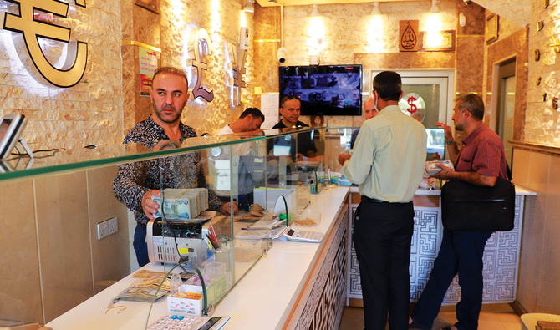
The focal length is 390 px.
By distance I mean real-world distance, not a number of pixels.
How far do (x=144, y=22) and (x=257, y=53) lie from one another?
3.37 metres

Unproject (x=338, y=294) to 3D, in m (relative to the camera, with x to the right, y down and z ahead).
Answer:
(0.44, 0.97, 2.94)

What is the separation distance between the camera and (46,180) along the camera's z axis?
7.43 feet

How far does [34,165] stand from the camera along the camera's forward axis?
631 millimetres

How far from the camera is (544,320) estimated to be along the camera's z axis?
2.22 m

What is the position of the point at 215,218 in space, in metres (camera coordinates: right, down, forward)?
(-0.22, 0.18, 1.34)

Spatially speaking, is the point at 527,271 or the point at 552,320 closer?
the point at 552,320

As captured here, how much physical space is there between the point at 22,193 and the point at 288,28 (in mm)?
5136

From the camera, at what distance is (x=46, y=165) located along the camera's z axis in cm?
64

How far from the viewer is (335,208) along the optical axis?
106 inches

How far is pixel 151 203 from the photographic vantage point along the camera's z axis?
143 centimetres

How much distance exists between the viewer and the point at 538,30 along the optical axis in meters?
3.49

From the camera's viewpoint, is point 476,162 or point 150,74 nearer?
point 476,162

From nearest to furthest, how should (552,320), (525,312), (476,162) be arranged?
(552,320)
(476,162)
(525,312)

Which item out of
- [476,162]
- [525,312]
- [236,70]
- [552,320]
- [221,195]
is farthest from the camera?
[236,70]

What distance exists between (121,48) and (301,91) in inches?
143

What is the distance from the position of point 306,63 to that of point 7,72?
15.6 ft

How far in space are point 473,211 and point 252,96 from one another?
4424mm

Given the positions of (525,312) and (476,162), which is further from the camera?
(525,312)

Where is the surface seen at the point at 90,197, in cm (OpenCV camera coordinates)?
(-128, 22, 265)

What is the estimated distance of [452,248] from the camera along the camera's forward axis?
2.94 metres

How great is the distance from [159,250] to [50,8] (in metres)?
1.70

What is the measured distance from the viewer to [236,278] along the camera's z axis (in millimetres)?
1452
